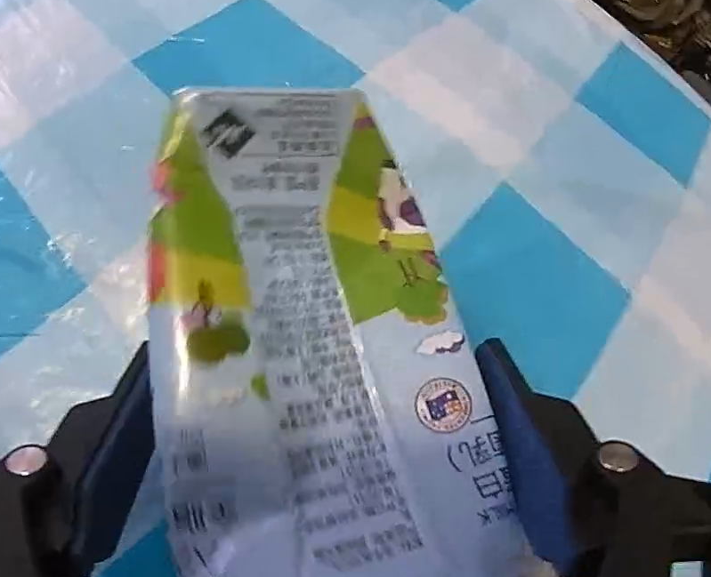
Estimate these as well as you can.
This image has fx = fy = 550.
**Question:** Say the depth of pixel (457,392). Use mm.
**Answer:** ~102 mm

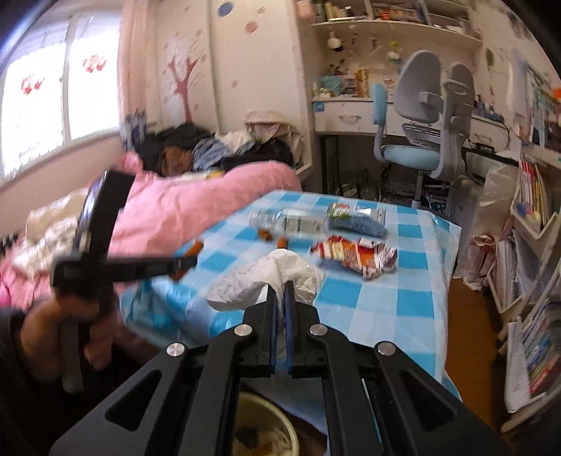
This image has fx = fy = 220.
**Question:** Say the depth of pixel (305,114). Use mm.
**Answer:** ~1056 mm

